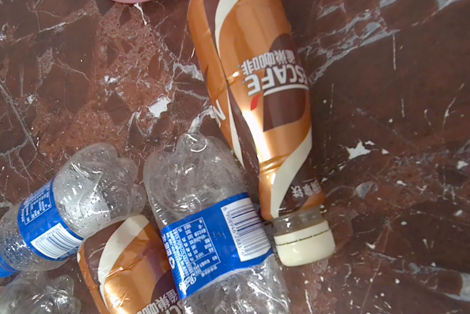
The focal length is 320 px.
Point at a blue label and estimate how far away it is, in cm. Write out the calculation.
Pixel: (216, 242)
Edges: (170, 264), (262, 222)
Size in pixels = sqrt((262 - 170)**2 + (264 - 222)**2) = 101 px
Actual size ~ 5.9 cm
Distance = focal length * actual size / size in pixels = 320 * 5.9 / 101 = 18.7 cm
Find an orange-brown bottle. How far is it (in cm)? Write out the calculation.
Pixel: (253, 72)
Edges: (220, 125), (309, 102)
Size in pixels = sqrt((309 - 220)**2 + (125 - 102)**2) = 92 px
Actual size ~ 5.1 cm
Distance = focal length * actual size / size in pixels = 320 * 5.1 / 92 = 17.7 cm
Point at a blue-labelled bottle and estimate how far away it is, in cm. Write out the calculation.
Pixel: (228, 278)
Edges: (178, 291), (273, 255)
Size in pixels = sqrt((273 - 178)**2 + (291 - 255)**2) = 102 px
Actual size ~ 5.9 cm
Distance = focal length * actual size / size in pixels = 320 * 5.9 / 102 = 18.5 cm
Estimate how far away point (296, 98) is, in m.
0.17
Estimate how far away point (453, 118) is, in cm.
17.7
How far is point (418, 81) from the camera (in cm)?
18.7
